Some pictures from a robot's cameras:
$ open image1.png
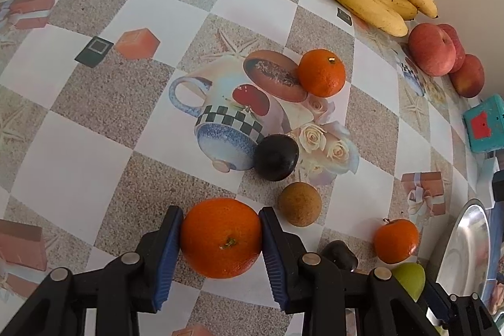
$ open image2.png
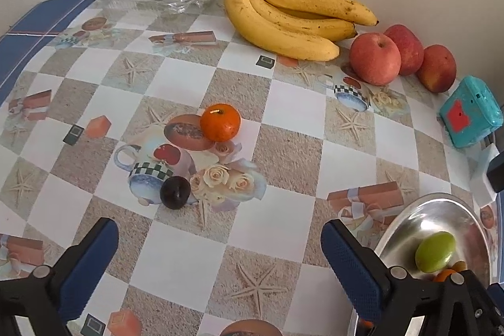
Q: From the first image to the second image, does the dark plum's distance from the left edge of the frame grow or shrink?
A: Shrink
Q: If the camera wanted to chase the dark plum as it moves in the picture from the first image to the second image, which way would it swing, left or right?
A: Left
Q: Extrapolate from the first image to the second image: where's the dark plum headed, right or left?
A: Left
